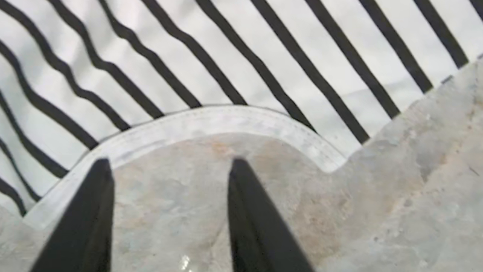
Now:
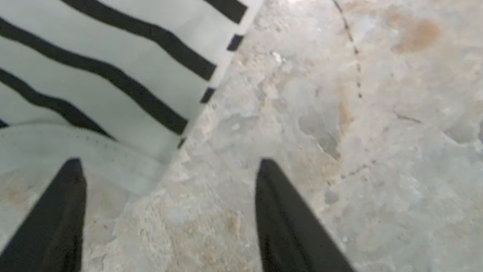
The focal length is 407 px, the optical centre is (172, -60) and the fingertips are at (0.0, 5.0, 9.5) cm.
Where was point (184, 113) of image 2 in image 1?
[369, 132]
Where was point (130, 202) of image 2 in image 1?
[291, 173]
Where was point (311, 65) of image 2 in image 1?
[442, 126]
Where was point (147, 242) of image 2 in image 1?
[284, 200]
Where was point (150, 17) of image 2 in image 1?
[378, 73]
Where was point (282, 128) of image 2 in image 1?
[406, 156]
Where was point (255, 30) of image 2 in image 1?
[426, 99]
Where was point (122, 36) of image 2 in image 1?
[354, 78]
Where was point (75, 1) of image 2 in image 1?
[345, 50]
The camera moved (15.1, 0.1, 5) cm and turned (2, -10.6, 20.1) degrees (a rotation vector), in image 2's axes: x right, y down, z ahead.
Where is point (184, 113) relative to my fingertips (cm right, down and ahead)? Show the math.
In image 1: (369, 132)
Lens distortion: small
Without the rotation = (369, 132) rotated by (-2, 10.6, -20.1) degrees = (544, 70)
Shift in x = 544 - 184 = 360 px
Pixels from centre = 544 - 172 = 372 px
Depth = (focal length * move right - pixels from centre * move ahead) / shift = (407 * 15.1 - 372 * 5) / 360 = (6145.7 - 1860) / 360 = 4285.7 / 360 = 11.9 cm
Right of the camera ≈ 0.4 cm
Down from the camera ≈ 4.7 cm
Offset = (right, down, depth) - fingertips = (0.4, 4.7, 11.9) - (0.0, 5.0, 9.5) = (0.4, -0.3, 2.4) cm
Between the fingers? no
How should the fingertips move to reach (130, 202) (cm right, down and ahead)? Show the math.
In image 1: (291, 173)
Lens distortion: small
Without the rotation = (291, 173) rotated by (-2, 10.6, -20.1) degrees = (468, 140)
Shift in x = 468 - 130 = 338 px
Pixels from centre = 468 - 172 = 296 px
Depth = (focal length * move right - pixels from centre * move ahead) / shift = (407 * 15.1 - 296 * 5) / 338 = (6145.7 - 1480) / 338 = 4665.7 / 338 = 13.8 cm
Right of the camera ≈ -1.4 cm
Down from the camera ≈ 8.3 cm
Offset = (right, down, depth) - fingertips = (-1.4, 8.3, 13.8) - (0.0, 5.0, 9.5) = (-1.4, 3.3, 4.3) cm
Between the fingers? no
